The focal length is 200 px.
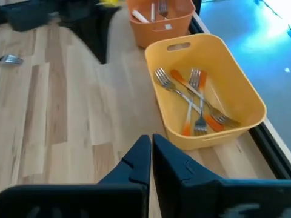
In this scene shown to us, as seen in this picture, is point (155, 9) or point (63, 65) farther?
point (155, 9)

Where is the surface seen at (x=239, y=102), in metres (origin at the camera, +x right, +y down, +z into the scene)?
(0.156, -0.011, 0.337)

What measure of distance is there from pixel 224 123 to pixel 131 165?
0.321 m

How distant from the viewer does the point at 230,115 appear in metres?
0.361

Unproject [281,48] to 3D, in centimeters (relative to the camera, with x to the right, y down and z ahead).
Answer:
(112.6, -50.1, 169.8)

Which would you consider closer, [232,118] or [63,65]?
[232,118]

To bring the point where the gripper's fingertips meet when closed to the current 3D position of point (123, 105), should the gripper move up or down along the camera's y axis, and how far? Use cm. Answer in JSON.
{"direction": "up", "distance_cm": 2.6}

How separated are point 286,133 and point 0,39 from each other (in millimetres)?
1553

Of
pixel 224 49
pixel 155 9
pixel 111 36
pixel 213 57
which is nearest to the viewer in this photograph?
pixel 224 49

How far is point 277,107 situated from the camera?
4.578 ft

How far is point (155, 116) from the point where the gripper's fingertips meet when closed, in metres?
0.269

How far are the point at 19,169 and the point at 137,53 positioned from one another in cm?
34.8

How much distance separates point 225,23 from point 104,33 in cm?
196.6

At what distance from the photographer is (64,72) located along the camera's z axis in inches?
17.75

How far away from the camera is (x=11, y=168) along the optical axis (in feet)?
1.072

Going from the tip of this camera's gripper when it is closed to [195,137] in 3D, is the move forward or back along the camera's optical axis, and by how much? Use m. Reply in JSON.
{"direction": "forward", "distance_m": 0.159}

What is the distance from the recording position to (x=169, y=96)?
39.9 cm

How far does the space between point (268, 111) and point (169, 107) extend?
49.91 inches

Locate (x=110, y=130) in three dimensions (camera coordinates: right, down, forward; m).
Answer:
(-0.066, 0.039, 0.365)

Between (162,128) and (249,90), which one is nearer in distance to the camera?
(249,90)

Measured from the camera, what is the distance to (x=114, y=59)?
0.469 metres

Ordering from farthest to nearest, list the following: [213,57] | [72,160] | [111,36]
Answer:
[111,36] > [213,57] > [72,160]

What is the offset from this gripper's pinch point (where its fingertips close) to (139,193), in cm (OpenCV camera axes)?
(-0.4, -0.4, -7.5)

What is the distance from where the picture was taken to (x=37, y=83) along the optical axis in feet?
1.428

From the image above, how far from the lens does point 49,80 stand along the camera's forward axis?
439 millimetres

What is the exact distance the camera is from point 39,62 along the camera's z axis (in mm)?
473

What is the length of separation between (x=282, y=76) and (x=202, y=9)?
3.383ft
